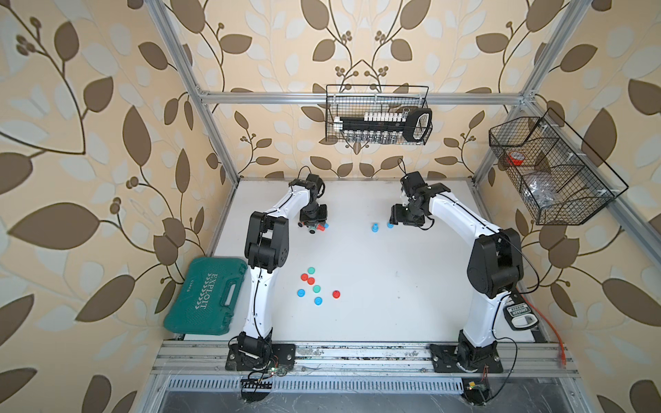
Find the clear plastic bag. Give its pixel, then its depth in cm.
(545, 197), 72.3 cm
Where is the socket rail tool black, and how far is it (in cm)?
(413, 125), 85.1 cm
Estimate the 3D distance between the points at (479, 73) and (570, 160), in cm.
40.2
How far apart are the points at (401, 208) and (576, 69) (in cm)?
64.1
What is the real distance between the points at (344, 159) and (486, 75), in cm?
62.0
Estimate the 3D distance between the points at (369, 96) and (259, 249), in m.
0.658
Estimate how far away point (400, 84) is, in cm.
91.2
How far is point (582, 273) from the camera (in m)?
0.728
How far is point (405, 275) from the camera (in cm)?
91.7
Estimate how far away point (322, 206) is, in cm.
95.5
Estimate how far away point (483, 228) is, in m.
0.546
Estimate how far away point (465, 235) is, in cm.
57.1
